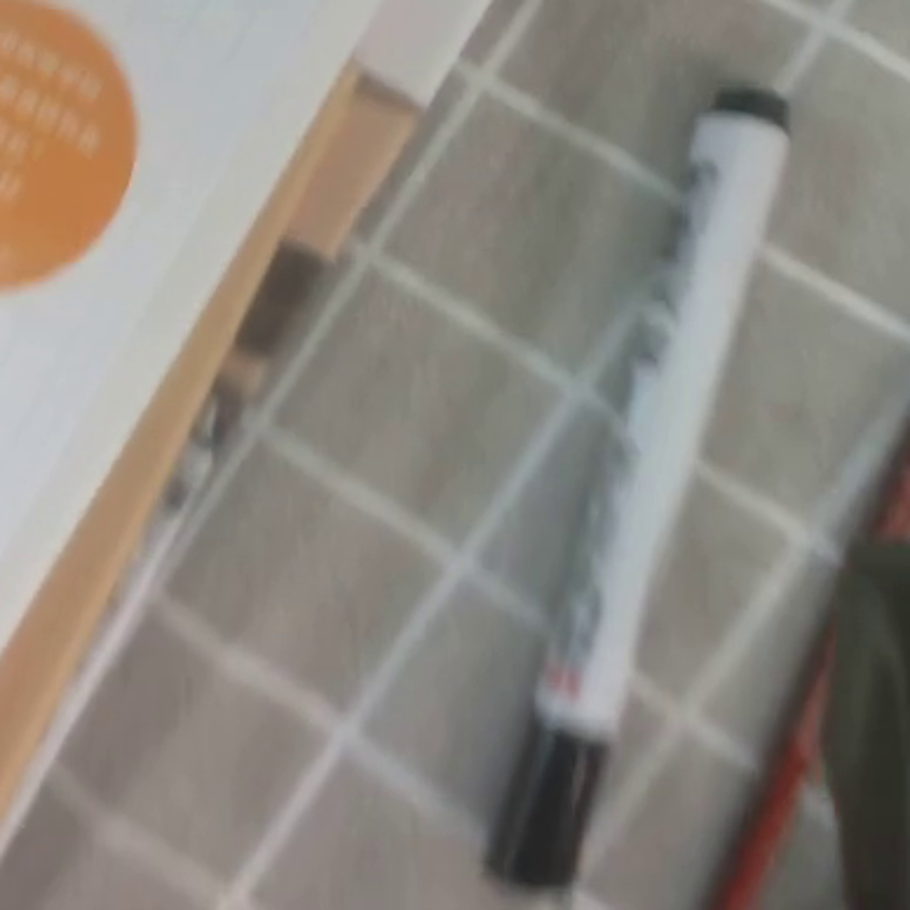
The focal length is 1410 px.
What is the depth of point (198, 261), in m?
0.236
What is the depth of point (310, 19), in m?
0.226
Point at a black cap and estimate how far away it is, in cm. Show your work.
Location: (549, 803)
Opposite edges: (508, 798), (588, 818)
Span in pixels = √((588 − 508)² + (818 − 798)²) = 82 px
True span ≈ 1.4 cm
Distance = focal length × true span ÷ span in pixels = 1410 × 1.4 ÷ 82 = 24.1 cm
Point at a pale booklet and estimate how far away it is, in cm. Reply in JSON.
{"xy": [12, 41], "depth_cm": 23.6}
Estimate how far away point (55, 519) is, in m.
0.240
